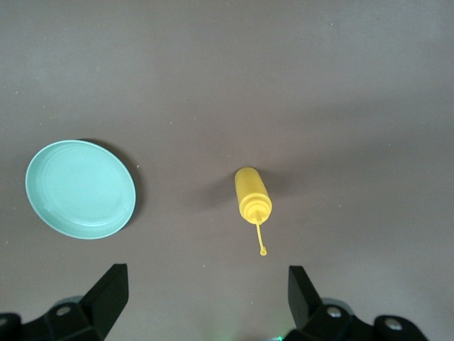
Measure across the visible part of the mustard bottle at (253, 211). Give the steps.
Real size: about 4.8 cm
Edge pixels: (242, 216), (272, 203)
Apparent size = sqrt((272 - 242)^2 + (216 - 203)^2) = 33 px
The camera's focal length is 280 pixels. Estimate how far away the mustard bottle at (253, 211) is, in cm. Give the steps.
Depth = focal length * real size / apparent size = 280 * 4.8 / 33 = 40.7 cm
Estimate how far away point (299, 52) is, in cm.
46.3
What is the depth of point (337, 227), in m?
0.575
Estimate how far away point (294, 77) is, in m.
0.475
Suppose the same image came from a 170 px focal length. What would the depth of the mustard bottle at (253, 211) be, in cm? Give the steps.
Depth = focal length * real size / apparent size = 170 * 4.8 / 33 = 24.7 cm
